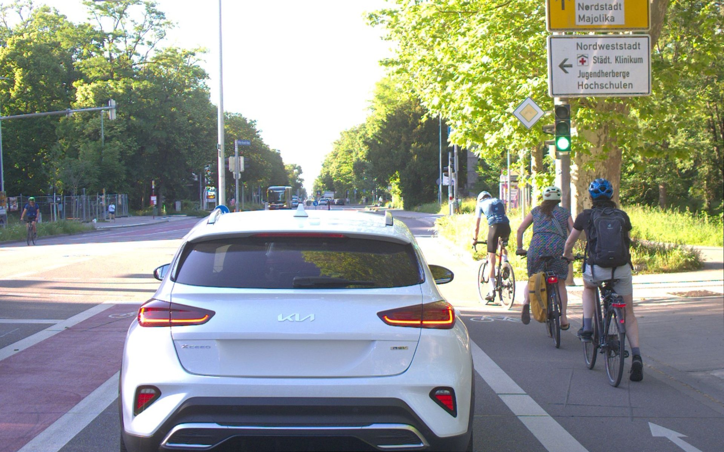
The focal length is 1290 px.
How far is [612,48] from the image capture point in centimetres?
2215

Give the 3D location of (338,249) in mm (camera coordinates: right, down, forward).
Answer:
(-106, 141, 6450)

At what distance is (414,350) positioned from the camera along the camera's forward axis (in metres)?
6.11

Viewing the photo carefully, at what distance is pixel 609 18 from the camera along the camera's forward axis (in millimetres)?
22176

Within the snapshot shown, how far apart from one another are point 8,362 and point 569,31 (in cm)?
1282

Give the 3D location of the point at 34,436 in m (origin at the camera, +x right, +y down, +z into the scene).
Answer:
(-2.14, 1.41, 8.50)

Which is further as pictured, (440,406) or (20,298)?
(20,298)

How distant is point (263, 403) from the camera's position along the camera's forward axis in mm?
6008

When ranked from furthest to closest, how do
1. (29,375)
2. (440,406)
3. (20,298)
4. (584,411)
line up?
1. (20,298)
2. (29,375)
3. (584,411)
4. (440,406)

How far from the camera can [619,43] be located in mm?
22181

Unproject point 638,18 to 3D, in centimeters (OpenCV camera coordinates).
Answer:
(480, -347, 2221)

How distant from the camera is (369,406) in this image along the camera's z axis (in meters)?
6.07

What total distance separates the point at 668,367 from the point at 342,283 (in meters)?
6.89

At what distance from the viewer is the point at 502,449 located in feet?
26.9

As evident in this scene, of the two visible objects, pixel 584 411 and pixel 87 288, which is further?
pixel 87 288

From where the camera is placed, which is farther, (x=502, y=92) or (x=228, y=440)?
(x=502, y=92)

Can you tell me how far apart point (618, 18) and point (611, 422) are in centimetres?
1402

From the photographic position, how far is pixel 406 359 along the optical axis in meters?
6.11

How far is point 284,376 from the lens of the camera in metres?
6.09

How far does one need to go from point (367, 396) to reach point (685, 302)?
511 inches

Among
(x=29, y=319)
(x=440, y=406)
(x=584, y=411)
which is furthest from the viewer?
(x=29, y=319)

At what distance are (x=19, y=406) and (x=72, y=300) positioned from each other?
10.1 meters

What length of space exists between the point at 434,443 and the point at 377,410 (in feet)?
1.03
